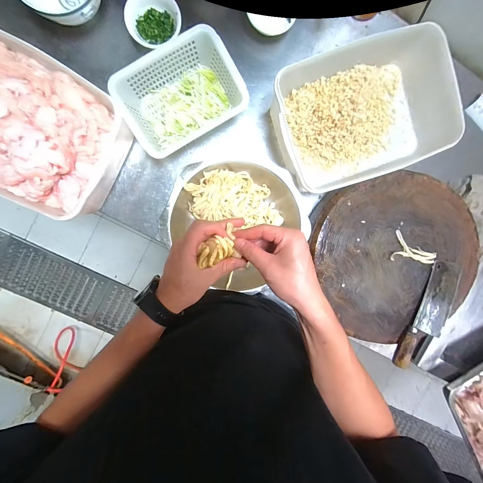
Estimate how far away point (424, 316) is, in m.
0.543
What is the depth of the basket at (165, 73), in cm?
51.7
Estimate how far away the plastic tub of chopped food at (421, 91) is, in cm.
53.5
